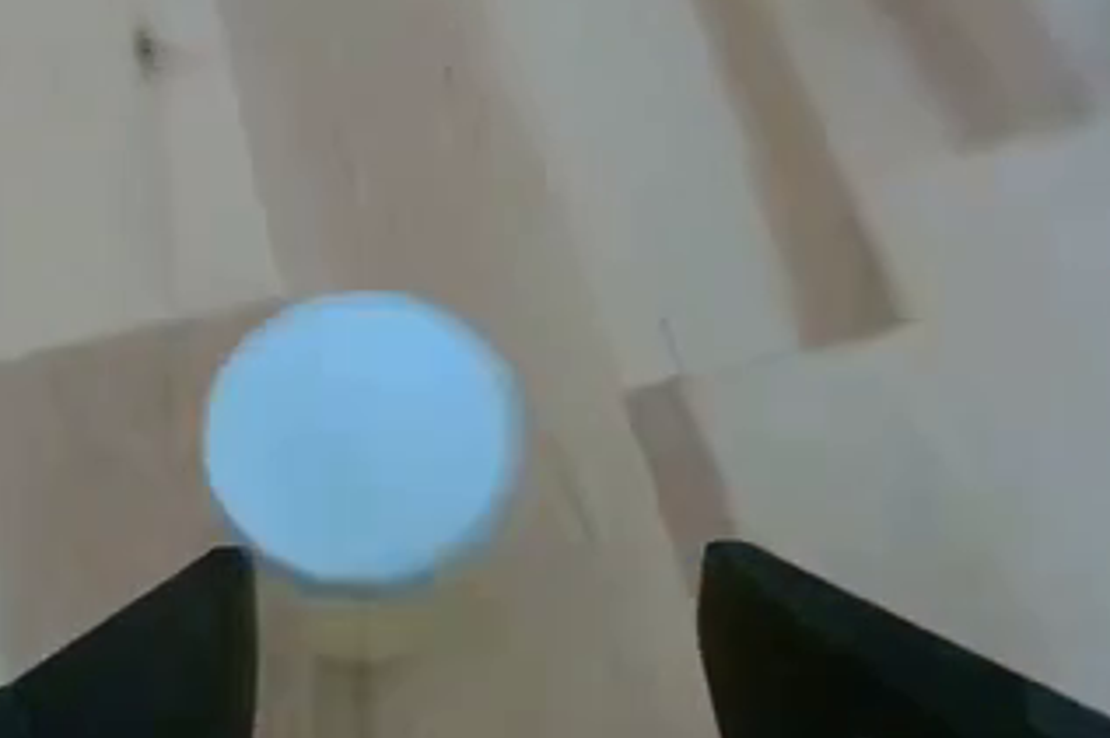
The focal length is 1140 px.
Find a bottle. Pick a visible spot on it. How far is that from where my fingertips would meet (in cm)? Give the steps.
Where the fingertips would meet: at (492, 598), depth ≈ 11.0 cm
Bottle: at (362, 442), depth ≈ 9.6 cm
Forward = object depth − fingertip depth = 9.6 − 11.0 = -1.4 cm
Right of the fingertips ≈ -1.2 cm
Down from the fingertips ≈ -1.5 cm
Straight-line distance = √(forward² + right² + down²) = √((-1.4)² + (-1.2)² + (-1.5)²) = 2.4 cm
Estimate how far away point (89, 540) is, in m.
0.156
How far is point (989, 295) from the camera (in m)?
0.166
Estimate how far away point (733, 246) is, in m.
0.170
